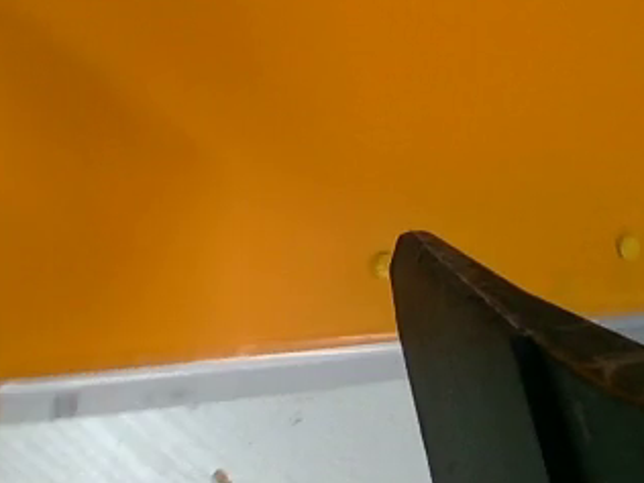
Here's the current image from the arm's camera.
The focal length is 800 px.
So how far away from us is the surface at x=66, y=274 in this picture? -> 215 millimetres, roughly.
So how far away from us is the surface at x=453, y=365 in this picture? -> 119 millimetres, roughly.
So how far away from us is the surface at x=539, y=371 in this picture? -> 91 millimetres, roughly.
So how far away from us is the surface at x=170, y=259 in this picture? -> 225 millimetres, roughly.
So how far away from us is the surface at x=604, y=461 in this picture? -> 78 millimetres, roughly.
